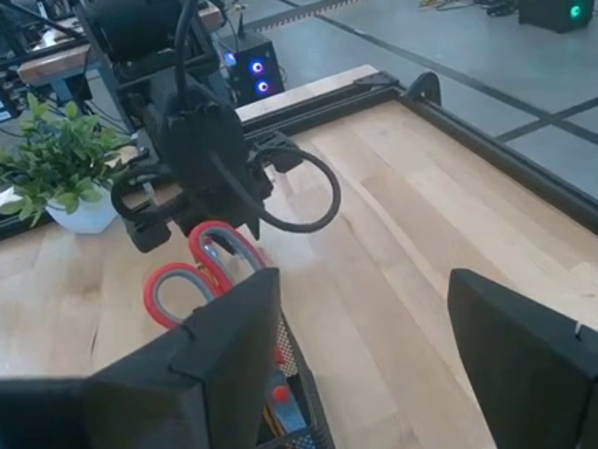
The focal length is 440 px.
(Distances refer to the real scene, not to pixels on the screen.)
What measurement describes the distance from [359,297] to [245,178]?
0.148 m

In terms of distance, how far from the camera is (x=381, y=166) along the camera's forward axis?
562 millimetres

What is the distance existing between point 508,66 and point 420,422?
269.1 centimetres

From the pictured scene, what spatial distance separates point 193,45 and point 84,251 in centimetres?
35.6

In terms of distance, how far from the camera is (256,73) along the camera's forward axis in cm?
264.8

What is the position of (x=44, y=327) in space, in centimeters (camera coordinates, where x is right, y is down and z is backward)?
(-26.6, 10.8, -48.7)

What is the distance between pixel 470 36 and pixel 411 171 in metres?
2.965

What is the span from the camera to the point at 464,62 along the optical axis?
106.27 inches

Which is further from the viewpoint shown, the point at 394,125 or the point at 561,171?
the point at 561,171

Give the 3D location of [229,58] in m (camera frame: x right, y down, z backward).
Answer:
(-0.392, -0.942, -2.554)

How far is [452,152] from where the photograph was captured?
0.545 m

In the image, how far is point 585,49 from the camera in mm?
2432

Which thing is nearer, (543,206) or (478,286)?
(478,286)

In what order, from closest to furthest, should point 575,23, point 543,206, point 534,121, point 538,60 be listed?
1. point 543,206
2. point 534,121
3. point 538,60
4. point 575,23

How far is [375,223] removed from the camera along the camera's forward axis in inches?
18.79

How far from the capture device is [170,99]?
295mm

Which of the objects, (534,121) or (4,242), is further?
(534,121)

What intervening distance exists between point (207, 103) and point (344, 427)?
0.243 metres

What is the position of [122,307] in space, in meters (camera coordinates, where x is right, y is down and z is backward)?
(-0.183, 0.086, -0.480)

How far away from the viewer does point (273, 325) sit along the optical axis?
0.307ft

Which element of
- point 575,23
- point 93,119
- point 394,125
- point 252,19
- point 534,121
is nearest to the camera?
point 93,119

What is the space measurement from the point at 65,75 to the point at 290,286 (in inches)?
64.77

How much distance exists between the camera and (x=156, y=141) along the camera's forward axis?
0.317 metres
